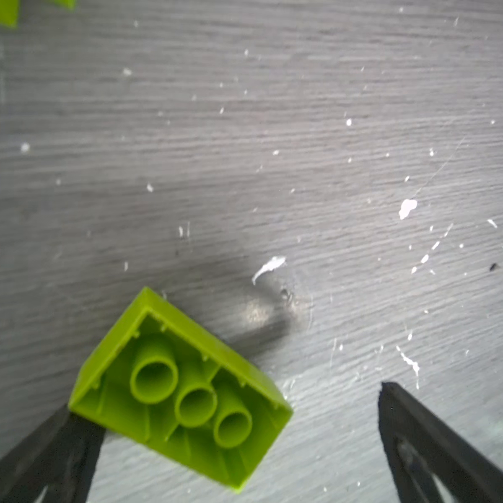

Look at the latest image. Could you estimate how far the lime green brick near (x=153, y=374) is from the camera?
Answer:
8.4 cm.
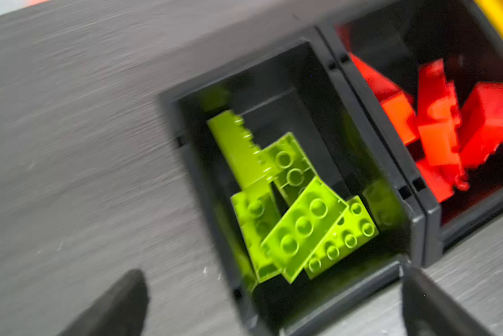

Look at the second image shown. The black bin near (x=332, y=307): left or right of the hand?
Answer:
Right.
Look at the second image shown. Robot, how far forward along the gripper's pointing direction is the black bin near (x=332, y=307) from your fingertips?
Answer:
5.4 cm.
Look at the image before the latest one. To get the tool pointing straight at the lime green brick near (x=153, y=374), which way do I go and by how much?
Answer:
Left: 2.5 cm and up: 1.7 cm.
